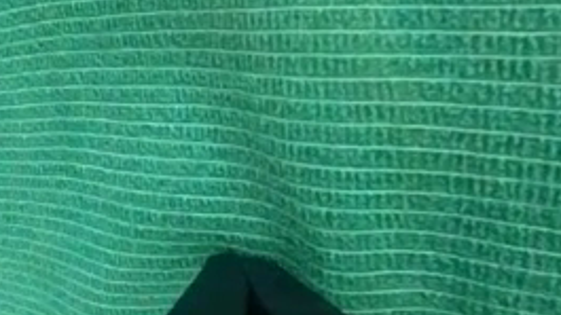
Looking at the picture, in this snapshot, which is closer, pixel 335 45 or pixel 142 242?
pixel 335 45

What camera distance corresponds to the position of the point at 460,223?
80mm

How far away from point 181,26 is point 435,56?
32 mm

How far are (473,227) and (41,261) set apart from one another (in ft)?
0.246

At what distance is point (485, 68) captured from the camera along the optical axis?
0.073 metres

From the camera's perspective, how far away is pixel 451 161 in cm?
7.7

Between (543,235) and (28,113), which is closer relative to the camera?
(543,235)

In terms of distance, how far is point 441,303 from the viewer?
0.277 feet

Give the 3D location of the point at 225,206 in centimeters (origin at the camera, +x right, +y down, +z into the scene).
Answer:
(-0.8, 0.7, 9.6)

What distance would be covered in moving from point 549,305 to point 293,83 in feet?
0.121

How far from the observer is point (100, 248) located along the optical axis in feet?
0.354

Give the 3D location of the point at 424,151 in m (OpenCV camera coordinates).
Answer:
(0.015, -0.001, 0.078)

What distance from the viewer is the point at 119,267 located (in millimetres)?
107

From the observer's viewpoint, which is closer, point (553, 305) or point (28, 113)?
point (553, 305)

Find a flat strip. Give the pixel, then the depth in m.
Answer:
(384, 60), 0.077 m

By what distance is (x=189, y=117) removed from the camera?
9.3 cm

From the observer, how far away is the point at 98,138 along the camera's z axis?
101 millimetres
